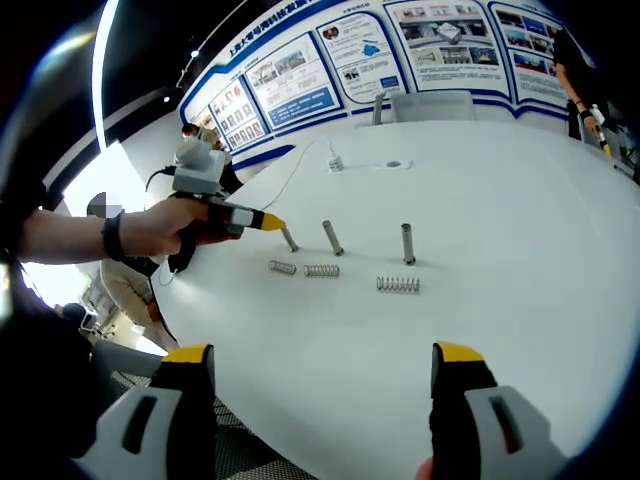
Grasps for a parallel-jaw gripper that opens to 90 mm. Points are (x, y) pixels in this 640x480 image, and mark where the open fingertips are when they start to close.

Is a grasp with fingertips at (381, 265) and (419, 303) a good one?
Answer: No

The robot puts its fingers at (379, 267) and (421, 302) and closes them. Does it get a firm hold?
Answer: No

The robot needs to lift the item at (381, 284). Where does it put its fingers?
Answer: [[370, 282], [427, 285]]

